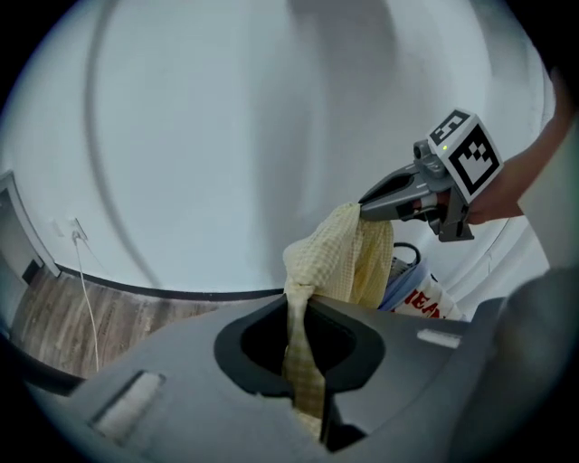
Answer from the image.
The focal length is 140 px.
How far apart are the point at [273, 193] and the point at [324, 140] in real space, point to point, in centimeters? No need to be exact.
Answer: 15 cm
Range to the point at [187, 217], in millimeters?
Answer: 275 mm
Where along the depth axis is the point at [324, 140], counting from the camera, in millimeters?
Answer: 244 mm
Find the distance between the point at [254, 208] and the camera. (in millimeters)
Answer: 305 mm
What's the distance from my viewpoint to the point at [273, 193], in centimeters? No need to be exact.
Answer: 30 cm
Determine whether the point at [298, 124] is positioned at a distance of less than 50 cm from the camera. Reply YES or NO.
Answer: YES
